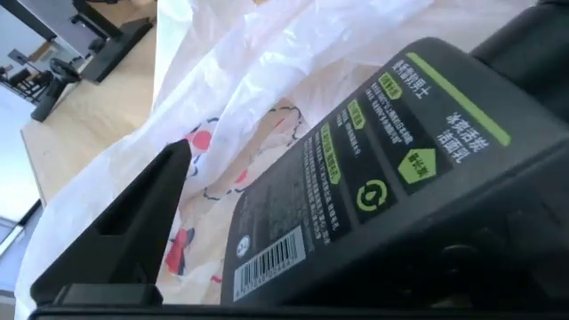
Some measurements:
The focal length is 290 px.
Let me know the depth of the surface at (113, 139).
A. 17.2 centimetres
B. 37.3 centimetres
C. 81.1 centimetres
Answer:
B. 37.3 centimetres
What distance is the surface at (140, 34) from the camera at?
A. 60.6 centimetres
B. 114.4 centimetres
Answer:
A. 60.6 centimetres
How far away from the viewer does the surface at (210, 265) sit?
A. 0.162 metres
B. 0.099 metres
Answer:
A. 0.162 metres
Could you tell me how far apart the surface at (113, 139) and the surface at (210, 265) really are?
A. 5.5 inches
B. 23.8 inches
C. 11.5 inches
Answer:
C. 11.5 inches
